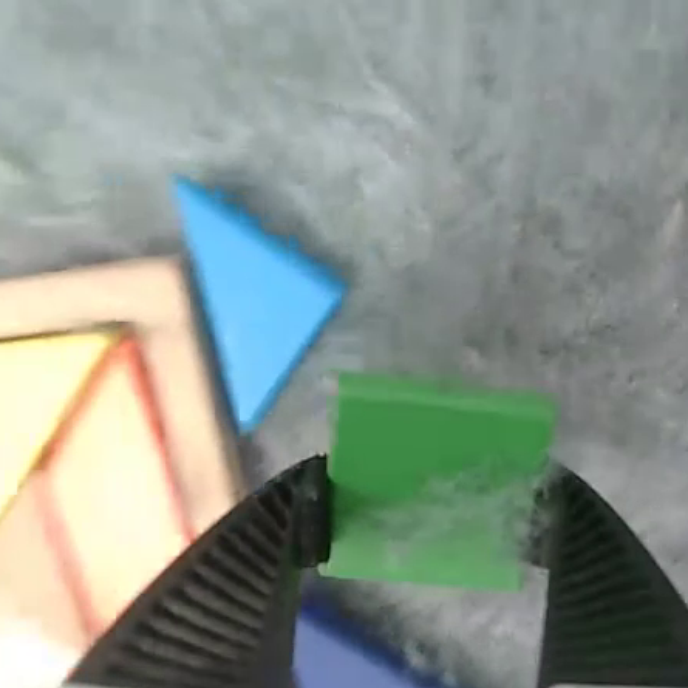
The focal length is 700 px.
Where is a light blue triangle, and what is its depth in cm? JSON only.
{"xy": [260, 302], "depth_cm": 13.3}
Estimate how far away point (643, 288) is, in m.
0.138
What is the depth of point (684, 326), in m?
0.140
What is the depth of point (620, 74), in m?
0.127
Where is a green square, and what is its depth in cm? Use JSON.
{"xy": [436, 449], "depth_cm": 12.3}
